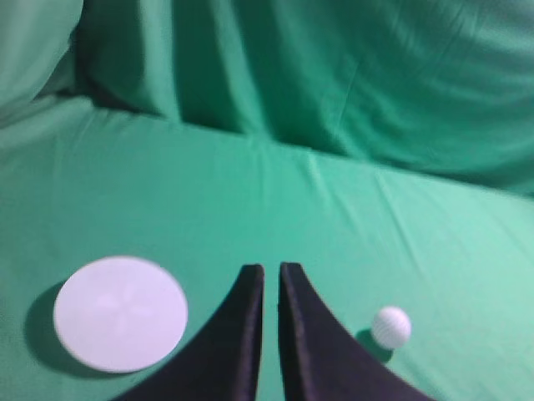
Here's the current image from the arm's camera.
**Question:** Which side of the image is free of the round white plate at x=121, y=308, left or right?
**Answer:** right

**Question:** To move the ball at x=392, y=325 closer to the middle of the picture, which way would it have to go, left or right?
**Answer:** left

